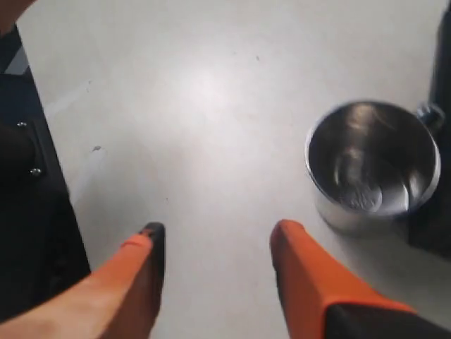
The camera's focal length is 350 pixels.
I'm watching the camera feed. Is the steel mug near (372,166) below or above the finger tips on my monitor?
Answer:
Above.
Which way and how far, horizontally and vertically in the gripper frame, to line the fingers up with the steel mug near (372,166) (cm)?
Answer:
Right by 13.2 cm, down by 4.4 cm.
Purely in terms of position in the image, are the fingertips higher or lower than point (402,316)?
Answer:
Higher.
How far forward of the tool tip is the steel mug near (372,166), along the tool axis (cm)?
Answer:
17.9 cm.
